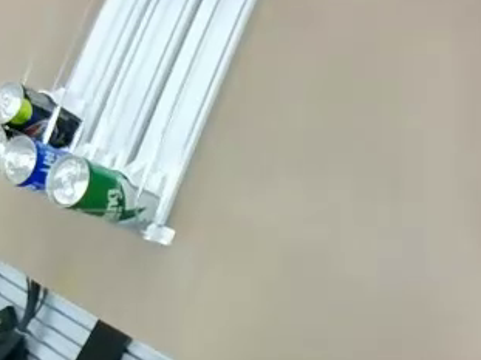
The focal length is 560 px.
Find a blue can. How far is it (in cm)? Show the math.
Pixel: (27, 161)
Edges: (17, 184), (38, 141)
Apparent span = √((38 − 17)² + (184 − 141)²) = 48 px
Actual span ≈ 4.8 cm
Depth = focal length × actual span / apparent span = 560 × 4.8 / 48 = 56.0 cm
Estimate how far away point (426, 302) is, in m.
0.499
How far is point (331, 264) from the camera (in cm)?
54.2
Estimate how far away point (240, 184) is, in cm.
59.4
